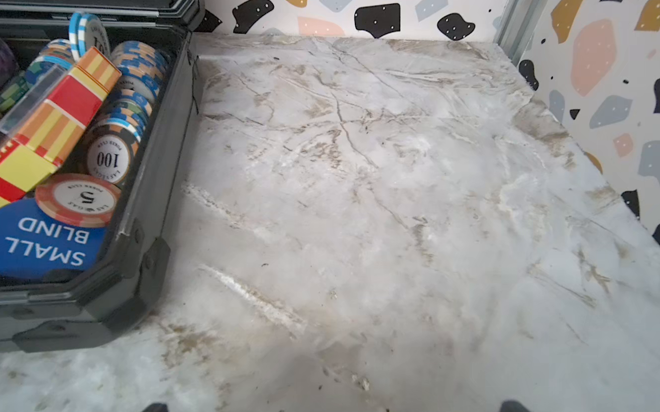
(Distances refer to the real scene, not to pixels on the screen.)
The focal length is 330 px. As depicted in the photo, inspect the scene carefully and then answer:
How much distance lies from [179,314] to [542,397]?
0.601 ft

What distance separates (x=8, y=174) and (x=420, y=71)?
1.063 ft

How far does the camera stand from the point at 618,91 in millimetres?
303

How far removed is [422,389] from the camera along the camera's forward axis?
6.01 inches

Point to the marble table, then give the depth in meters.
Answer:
[407,203], 0.229 meters

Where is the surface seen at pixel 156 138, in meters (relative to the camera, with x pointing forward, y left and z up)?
(0.178, 0.091, 0.032)

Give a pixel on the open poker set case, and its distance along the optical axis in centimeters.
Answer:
(106,294), 13.1 centimeters

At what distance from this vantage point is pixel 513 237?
8.50 inches

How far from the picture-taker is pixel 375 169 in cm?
24.9

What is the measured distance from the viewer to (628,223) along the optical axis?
0.755 feet

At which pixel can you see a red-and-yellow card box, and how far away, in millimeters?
[39,135], 161 millimeters

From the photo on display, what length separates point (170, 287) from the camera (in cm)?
17.9

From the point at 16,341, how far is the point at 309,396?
12.4cm

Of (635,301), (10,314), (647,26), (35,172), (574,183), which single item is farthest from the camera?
(647,26)

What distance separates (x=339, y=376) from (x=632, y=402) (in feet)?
0.47

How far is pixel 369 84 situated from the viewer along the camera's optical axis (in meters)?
0.32

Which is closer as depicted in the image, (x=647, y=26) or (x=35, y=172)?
(x=35, y=172)

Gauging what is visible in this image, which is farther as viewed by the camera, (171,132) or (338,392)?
(171,132)

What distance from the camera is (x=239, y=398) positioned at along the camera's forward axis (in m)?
0.15

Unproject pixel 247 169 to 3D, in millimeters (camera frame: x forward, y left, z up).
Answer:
(240, 59, 24)
